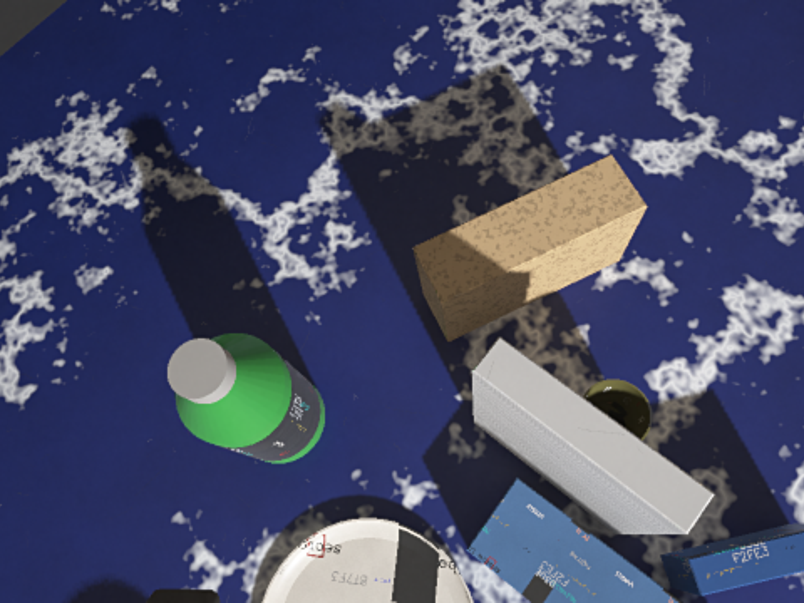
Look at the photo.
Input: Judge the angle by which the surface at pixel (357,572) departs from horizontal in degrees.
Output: 0
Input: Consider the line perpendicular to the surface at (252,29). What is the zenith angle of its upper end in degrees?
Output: 0
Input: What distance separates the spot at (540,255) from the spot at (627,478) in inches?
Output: 5.8
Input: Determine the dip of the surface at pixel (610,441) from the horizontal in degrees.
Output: 0
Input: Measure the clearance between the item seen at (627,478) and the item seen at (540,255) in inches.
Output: 1.9
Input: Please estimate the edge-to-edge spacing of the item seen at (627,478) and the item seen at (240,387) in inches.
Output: 4.0
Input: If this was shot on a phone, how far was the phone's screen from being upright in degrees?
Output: 70
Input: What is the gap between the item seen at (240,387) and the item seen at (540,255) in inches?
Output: 3.8
